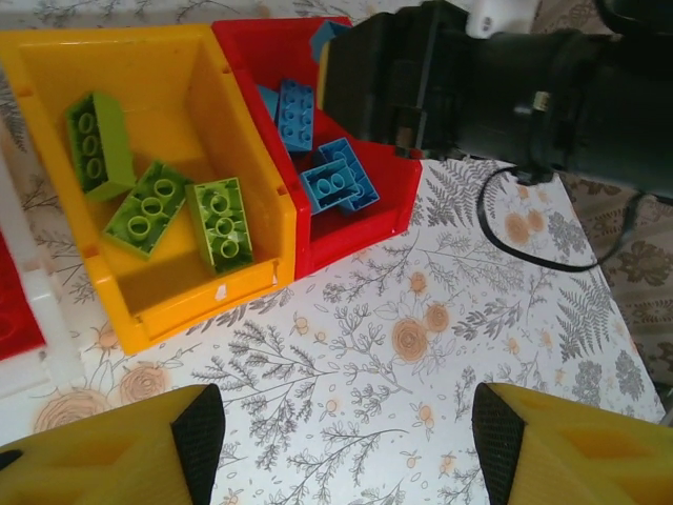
Query: Looking at the picture, would you say the green brick at 97,128 is left or right of the red container at 267,52?
A. left
B. right
Result: A.
Query: The green brick at 97,128 won't move. To reach it, does the red container at 267,52 go up or down in the image?
A. down
B. up
Result: A.
Query: Going from the blue brick at 296,105 to the green brick at 97,128, what are the camera-frame left/right, up/down and forward/back distances?
A. 12.0 centimeters right, 4.6 centimeters up, 8.7 centimeters back
B. 12.0 centimeters left, 4.6 centimeters down, 8.7 centimeters back
C. 12.0 centimeters right, 4.6 centimeters down, 8.7 centimeters back
D. 12.0 centimeters left, 4.6 centimeters up, 8.7 centimeters back
Result: B.
Query: If the goal is alignment with the yellow container at 169,76, is the correct sideways move for the gripper right or left?
A. left
B. right
Result: A.
